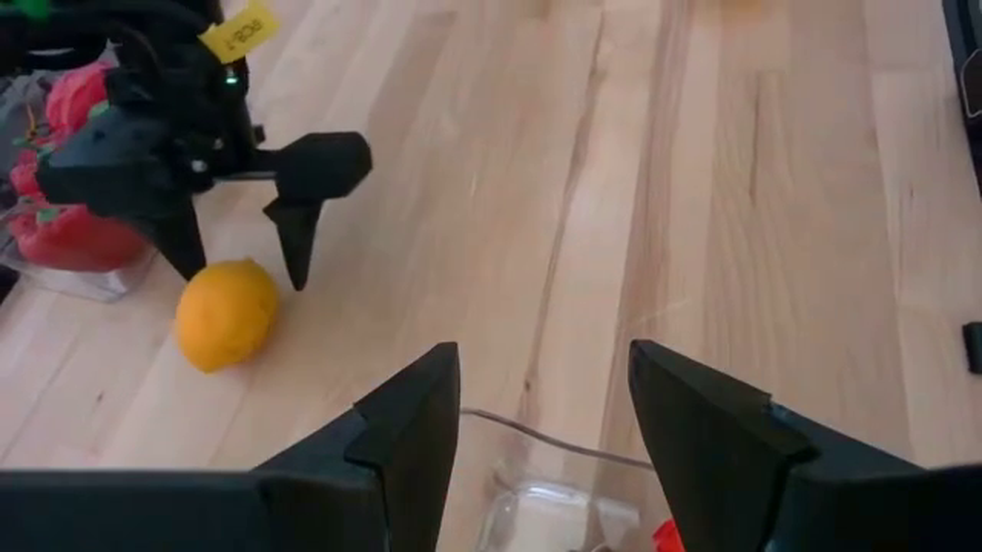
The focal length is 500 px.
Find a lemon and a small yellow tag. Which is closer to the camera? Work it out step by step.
Lemon: pixel (230, 299), depth ≈ 33.3 cm
Small yellow tag: pixel (233, 37), depth ≈ 26.1 cm
Comparison: 26.1 < 33.3
Closer: small yellow tag
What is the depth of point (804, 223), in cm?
29.3
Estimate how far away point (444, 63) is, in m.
0.446
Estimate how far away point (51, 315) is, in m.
0.422
